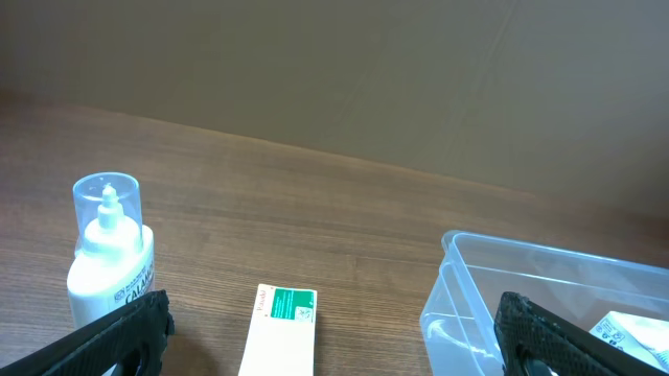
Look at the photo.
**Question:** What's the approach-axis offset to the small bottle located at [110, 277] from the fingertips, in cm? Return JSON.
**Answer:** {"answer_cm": 7.4}

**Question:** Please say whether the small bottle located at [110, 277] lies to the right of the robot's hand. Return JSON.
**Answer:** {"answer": false}

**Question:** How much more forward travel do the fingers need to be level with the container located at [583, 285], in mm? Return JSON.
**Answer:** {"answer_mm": 176}

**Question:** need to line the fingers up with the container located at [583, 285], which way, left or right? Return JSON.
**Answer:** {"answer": "right"}

